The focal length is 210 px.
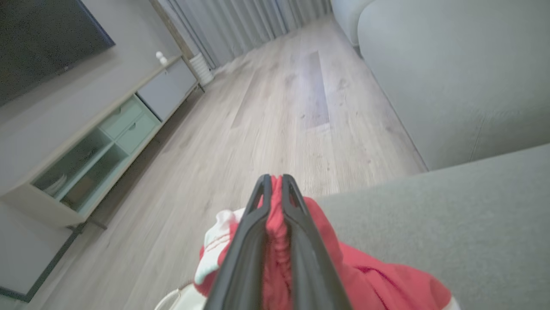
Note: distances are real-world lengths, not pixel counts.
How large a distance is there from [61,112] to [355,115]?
2.097 m

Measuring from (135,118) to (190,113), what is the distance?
2.193 feet

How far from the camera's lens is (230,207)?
1.002 meters

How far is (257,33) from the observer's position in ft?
10.225

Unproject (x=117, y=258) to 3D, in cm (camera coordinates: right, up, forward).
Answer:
(-85.2, -50.5, 109.6)

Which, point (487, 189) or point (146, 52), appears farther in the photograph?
point (146, 52)

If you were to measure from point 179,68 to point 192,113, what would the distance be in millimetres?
534

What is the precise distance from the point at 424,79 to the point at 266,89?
4.721ft

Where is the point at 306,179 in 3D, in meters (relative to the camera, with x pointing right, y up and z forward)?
(0.134, -0.064, 0.918)

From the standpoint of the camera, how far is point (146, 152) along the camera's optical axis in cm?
205.4

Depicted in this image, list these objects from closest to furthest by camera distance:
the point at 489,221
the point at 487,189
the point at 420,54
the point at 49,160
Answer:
the point at 489,221
the point at 487,189
the point at 420,54
the point at 49,160

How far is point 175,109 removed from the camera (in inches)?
82.51

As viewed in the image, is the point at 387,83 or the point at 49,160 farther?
the point at 49,160

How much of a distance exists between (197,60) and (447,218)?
3087mm

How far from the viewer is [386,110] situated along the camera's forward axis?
3.304 ft

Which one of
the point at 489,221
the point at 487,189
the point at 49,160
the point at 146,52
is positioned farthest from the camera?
the point at 146,52

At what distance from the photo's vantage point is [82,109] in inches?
65.46

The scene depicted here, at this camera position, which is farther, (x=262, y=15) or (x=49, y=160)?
(x=262, y=15)

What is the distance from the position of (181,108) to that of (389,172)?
2557 millimetres

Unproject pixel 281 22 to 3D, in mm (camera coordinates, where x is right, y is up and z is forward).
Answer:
(84, 2056, 2984)

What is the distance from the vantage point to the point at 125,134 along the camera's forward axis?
1599 millimetres

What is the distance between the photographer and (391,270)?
0.646 ft

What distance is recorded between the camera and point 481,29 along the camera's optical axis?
0.486 meters
